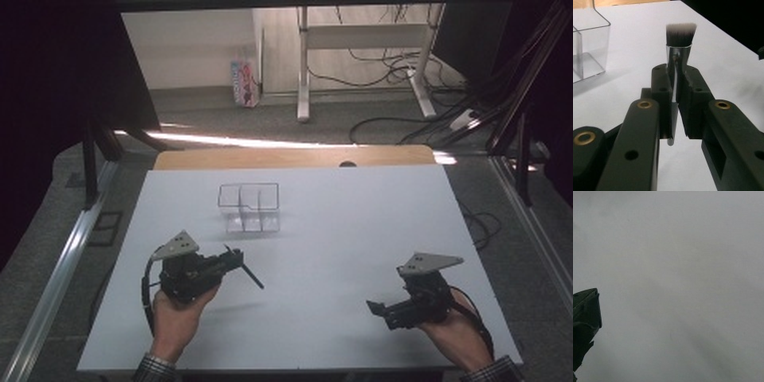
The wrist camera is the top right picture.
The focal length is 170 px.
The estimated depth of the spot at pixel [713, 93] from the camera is 33.9 centimetres.
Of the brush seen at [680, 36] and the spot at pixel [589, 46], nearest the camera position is the brush seen at [680, 36].
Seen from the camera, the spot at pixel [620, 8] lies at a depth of 44.8 centimetres.
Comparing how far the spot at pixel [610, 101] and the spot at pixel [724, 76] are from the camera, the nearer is the spot at pixel [610, 101].
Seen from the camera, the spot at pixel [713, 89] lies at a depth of 34.8 centimetres.
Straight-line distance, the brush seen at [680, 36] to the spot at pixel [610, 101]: 19.0 centimetres.
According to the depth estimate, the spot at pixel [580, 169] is 4.8 centimetres from the camera.
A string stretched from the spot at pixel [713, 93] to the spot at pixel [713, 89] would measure 1.2 centimetres.
